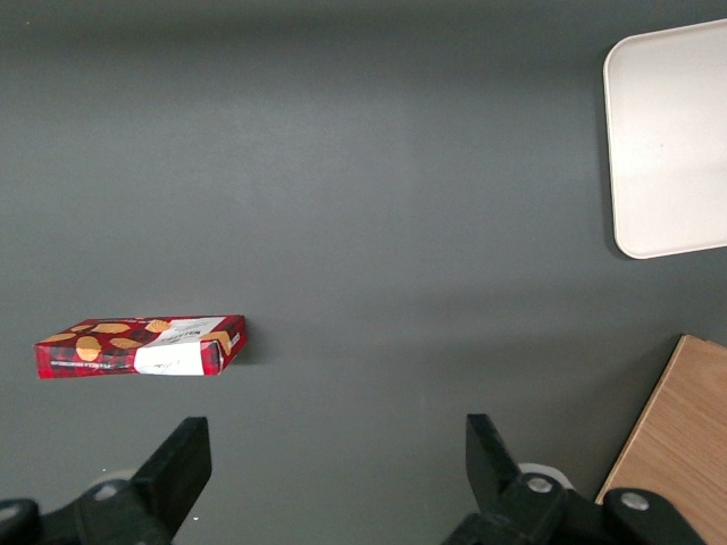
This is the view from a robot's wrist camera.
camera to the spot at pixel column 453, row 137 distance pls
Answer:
~21 inches
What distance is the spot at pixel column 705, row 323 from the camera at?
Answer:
~22 inches
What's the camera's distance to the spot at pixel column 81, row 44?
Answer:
~21 inches
